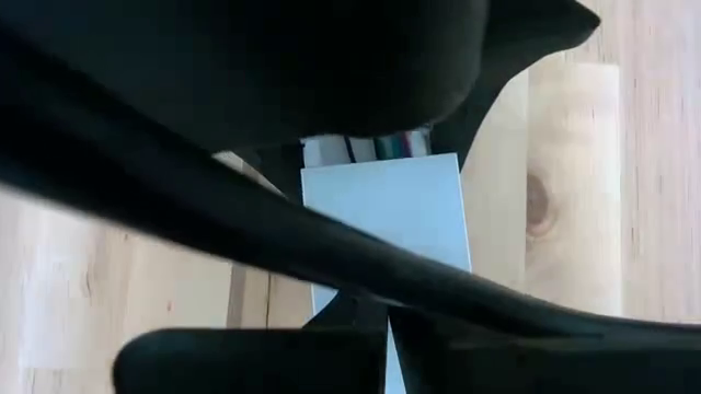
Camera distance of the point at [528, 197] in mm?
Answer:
about 147 mm
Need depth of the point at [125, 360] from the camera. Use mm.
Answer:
about 36 mm
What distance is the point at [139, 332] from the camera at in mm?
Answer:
about 143 mm
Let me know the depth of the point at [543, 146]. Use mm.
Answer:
about 148 mm
